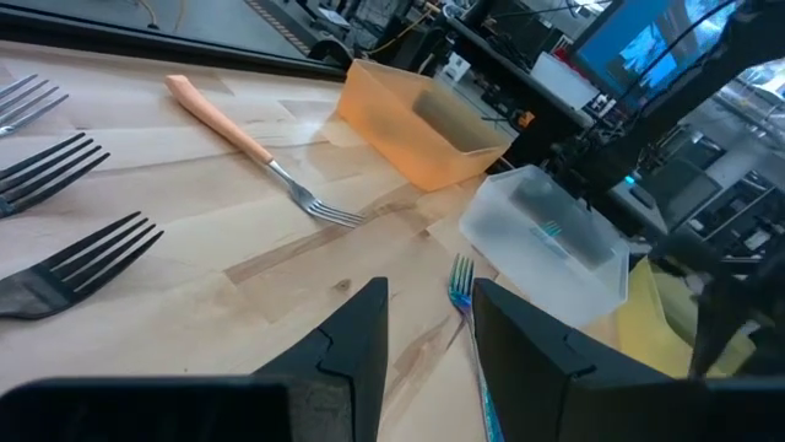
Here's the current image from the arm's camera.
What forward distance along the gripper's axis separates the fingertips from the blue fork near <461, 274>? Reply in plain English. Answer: Around 24.9 centimetres to go.
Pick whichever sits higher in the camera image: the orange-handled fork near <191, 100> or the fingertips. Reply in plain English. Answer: The orange-handled fork near <191, 100> is higher in the camera image.
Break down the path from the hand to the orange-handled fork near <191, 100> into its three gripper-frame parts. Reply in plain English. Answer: 17.9 centimetres left, 4.1 centimetres up and 24.4 centimetres forward in the hand's frame.
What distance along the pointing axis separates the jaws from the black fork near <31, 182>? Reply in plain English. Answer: Roughly 9.7 centimetres.
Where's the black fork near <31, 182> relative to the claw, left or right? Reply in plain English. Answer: Pretty sure it's left.
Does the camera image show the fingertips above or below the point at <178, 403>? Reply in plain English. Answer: The fingertips appear above the point at <178, 403> in the camera image.
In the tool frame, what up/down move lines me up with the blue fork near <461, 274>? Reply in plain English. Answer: The up/down move of the end effector in its own frame that lines it up with the blue fork near <461, 274> is 12.1 centimetres down.
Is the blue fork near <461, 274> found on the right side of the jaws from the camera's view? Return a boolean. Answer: True
